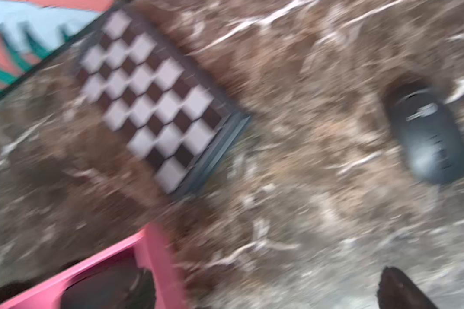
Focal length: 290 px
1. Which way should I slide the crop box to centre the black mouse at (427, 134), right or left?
right
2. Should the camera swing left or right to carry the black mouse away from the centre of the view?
left
